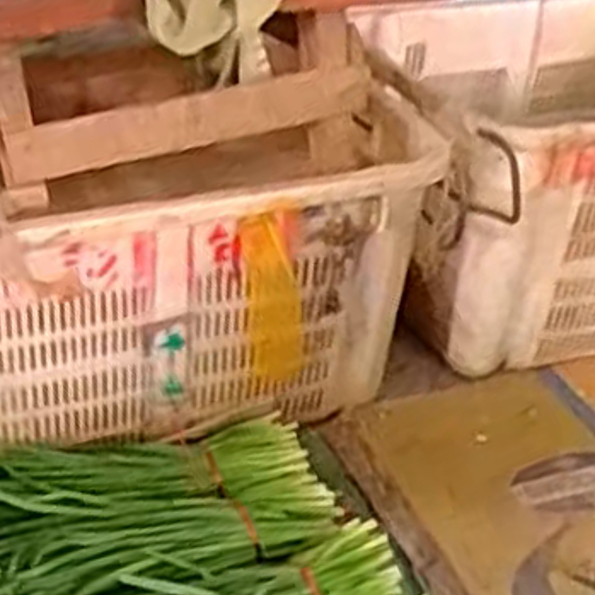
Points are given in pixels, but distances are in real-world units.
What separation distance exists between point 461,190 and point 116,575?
56.0cm

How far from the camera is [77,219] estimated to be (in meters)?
1.079

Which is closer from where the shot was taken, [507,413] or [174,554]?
[174,554]

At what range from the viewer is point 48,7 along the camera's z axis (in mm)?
1053

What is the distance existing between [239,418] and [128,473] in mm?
187

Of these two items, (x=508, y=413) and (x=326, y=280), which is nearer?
(x=326, y=280)

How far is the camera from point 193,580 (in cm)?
105.4

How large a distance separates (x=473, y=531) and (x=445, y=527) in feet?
0.095

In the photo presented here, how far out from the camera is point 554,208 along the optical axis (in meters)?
1.346

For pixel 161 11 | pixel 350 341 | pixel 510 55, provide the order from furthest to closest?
1. pixel 510 55
2. pixel 350 341
3. pixel 161 11

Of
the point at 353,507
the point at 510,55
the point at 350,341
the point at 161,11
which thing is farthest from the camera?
the point at 510,55

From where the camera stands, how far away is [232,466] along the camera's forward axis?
121.9 centimetres

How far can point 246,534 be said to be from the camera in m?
1.140

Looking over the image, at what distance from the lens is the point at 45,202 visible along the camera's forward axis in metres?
1.142

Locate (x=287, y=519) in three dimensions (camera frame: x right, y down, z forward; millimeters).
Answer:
(-10, 227, 1166)

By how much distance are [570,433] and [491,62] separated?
0.604m

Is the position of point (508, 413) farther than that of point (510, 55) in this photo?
No

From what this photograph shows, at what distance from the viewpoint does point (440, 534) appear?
125.3cm

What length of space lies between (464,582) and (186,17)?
62.9 centimetres

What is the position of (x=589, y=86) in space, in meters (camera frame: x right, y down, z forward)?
(0.438, -0.318, 1.820)

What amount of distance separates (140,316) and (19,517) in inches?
9.65

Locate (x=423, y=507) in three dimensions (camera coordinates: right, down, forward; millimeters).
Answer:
(141, 236, 1294)

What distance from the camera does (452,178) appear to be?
1.253 m
